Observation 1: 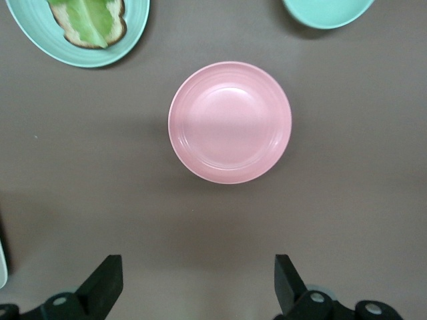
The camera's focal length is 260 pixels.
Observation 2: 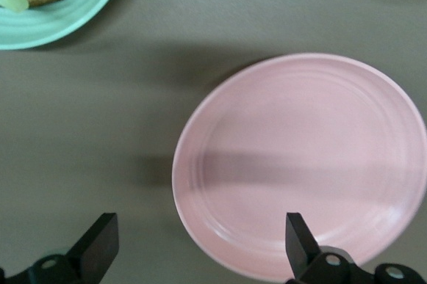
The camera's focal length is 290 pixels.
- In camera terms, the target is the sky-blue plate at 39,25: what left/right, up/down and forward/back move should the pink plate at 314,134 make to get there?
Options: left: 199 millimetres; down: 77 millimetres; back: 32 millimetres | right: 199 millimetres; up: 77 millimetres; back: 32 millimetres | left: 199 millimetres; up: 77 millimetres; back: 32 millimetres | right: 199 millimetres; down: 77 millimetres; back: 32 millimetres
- left: 199 millimetres; up: 77 millimetres; back: 32 millimetres
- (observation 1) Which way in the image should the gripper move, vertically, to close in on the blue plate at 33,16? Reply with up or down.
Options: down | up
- up
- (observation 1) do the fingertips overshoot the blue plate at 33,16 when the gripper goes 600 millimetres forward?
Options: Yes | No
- Yes
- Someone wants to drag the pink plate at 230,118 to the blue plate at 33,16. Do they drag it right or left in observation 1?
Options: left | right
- left
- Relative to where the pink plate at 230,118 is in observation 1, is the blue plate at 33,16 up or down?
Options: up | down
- up
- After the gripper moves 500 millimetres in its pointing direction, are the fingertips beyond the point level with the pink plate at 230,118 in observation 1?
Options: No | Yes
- Yes
